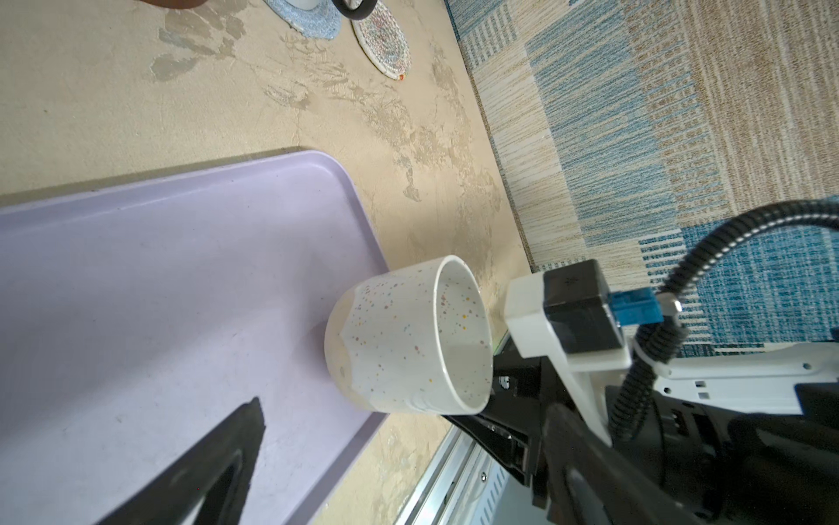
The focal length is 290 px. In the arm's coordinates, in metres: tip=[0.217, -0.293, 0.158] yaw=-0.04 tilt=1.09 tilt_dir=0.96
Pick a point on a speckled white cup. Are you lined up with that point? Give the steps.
Speckled white cup: at (406, 345)
Where the gripper would land if lowered vertically: (238, 402)
Offset right in the image ≈ 0.044 m
Offset up in the image ≈ 0.028 m
Image right, in the arm's axes = (cos(yaw), sin(yaw)) = (cos(-0.04), sin(-0.04)) = (0.999, -0.040)
Image up, in the arm's axes = (-sin(yaw), cos(yaw)) = (0.040, 0.999)
Move = offset right × image right + offset up × image up = 0.044 × (0.999, -0.040) + 0.028 × (0.040, 0.999) = (0.045, 0.026) m
New position = tip + move = (0.217, -0.293) + (0.045, 0.026) = (0.262, -0.267) m
Distance to move = √(0.045² + 0.026²) = 0.052 m
Lined up (within 0.02 m)? 0.052 ≥ 0.02, so no
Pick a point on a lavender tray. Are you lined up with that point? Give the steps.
Lavender tray: at (173, 285)
Where the gripper would land if lowered vertically: (238, 402)
Offset right in the image ≈ -0.048 m
Offset up in the image ≈ 0.061 m
Image right, in the arm's axes = (cos(yaw), sin(yaw)) = (cos(-0.04), sin(-0.04)) = (0.999, -0.040)
Image up, in the arm's axes = (-sin(yaw), cos(yaw)) = (0.040, 0.999)
Move = offset right × image right + offset up × image up = -0.048 × (0.999, -0.040) + 0.061 × (0.040, 0.999) = (-0.046, 0.063) m
New position = tip + move = (0.217, -0.293) + (-0.046, 0.063) = (0.171, -0.230) m
Distance to move = √((-0.046)² + 0.063²) = 0.078 m
Lined up (within 0.02 m)? 0.078 ≥ 0.02, so no
